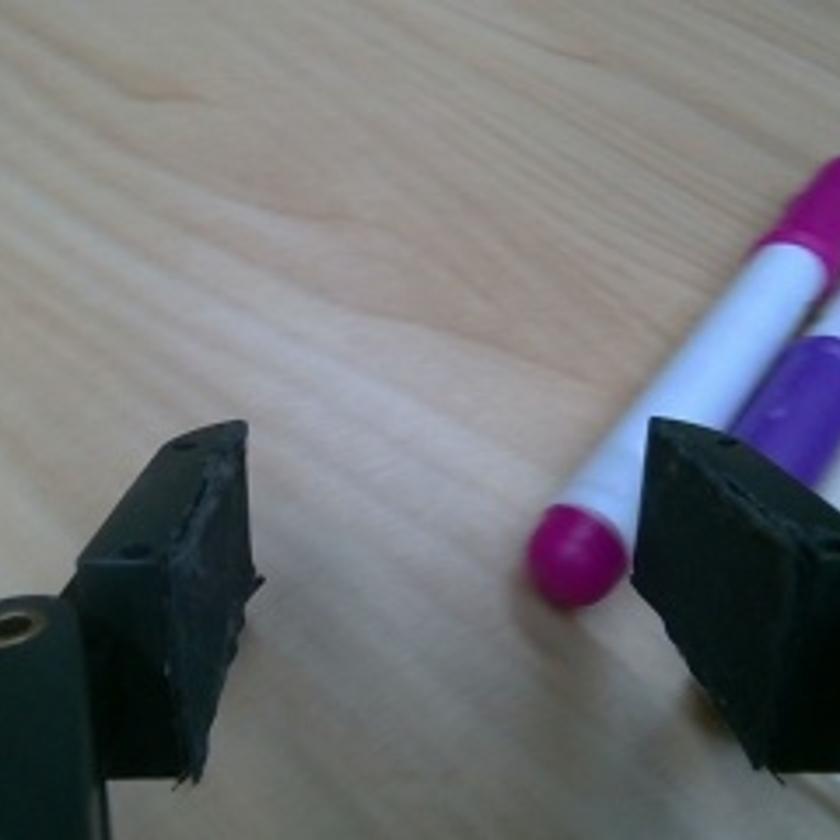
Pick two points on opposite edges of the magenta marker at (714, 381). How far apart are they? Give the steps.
Actual size ≈ 1.4 cm
Endpoints: (678, 353), (741, 402)
Apparent size = √((741 - 678)² + (402 - 353)²) = 80 px
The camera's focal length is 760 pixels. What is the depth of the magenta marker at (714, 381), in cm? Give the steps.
Distance = focal length · actual size / apparent size = 760 · 1.4 / 80 = 13.3 cm
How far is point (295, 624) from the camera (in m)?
0.110
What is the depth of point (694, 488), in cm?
8.1
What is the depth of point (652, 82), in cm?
20.5
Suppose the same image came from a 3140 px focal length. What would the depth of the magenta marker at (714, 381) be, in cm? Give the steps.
Distance = focal length · actual size / apparent size = 3140 · 1.4 / 80 = 55.0 cm
